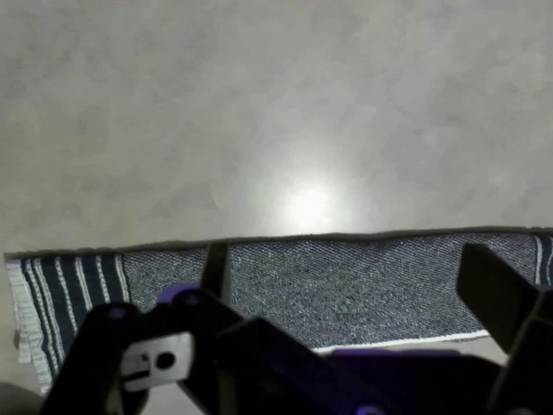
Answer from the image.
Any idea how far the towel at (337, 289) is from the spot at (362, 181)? 12 centimeters
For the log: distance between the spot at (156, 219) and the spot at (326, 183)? 18 centimeters
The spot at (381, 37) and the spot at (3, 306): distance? 47 centimeters
